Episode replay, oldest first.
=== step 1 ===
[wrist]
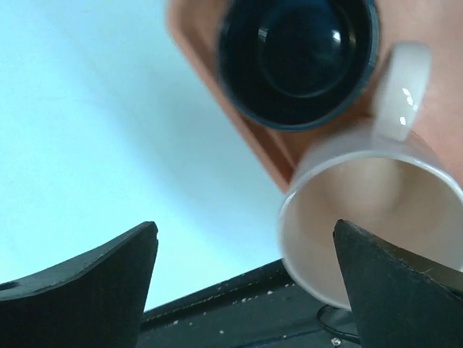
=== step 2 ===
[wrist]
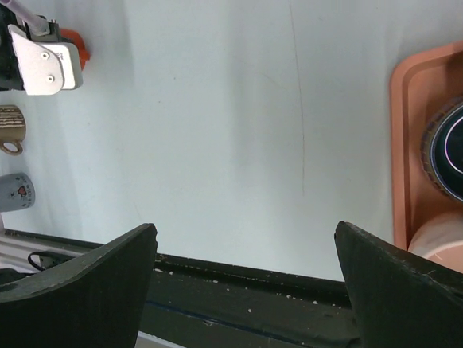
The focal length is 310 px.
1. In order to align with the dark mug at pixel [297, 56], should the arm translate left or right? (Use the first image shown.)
Right.
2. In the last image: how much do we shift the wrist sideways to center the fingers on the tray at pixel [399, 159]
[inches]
Right 5 inches.
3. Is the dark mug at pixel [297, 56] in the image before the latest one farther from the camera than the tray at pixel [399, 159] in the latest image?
No.
